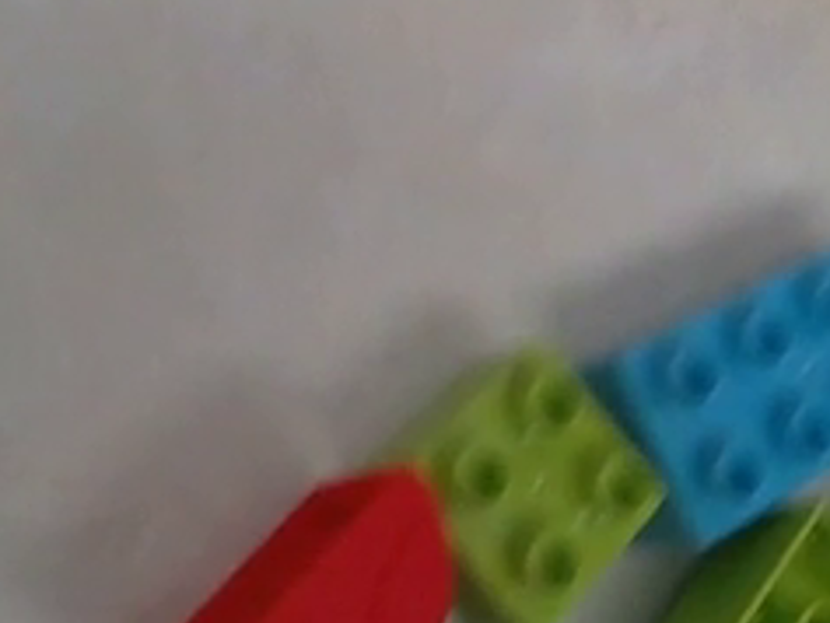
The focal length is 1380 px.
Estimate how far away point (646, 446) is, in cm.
20.9
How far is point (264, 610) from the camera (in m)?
0.173
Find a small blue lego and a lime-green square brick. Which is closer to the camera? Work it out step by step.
Small blue lego: pixel (814, 365), depth ≈ 22.1 cm
Lime-green square brick: pixel (544, 488), depth ≈ 19.9 cm
Compare the depths: 19.9 < 22.1
Answer: lime-green square brick
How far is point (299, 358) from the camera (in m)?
0.211
